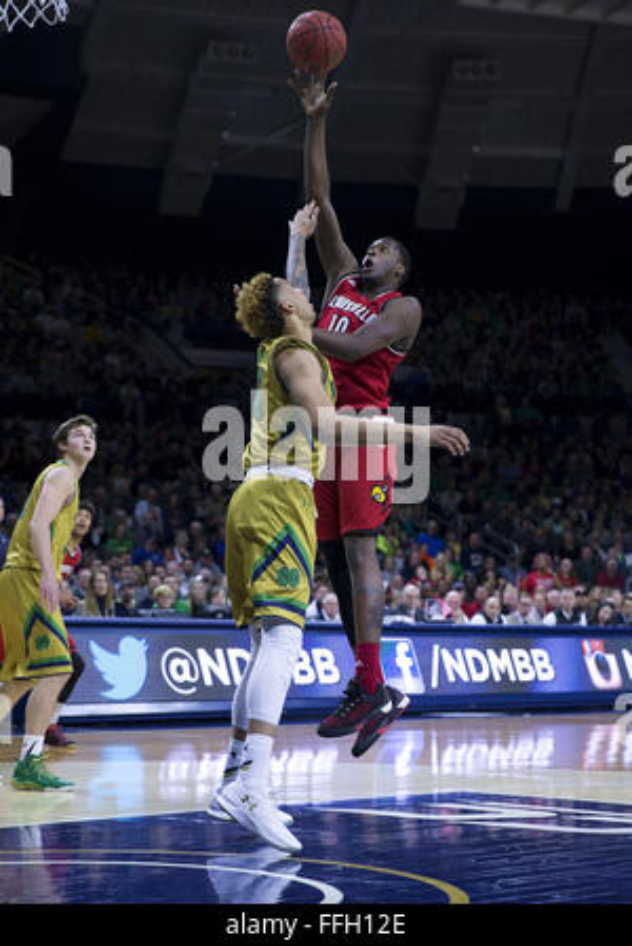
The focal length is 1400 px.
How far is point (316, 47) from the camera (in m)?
6.355
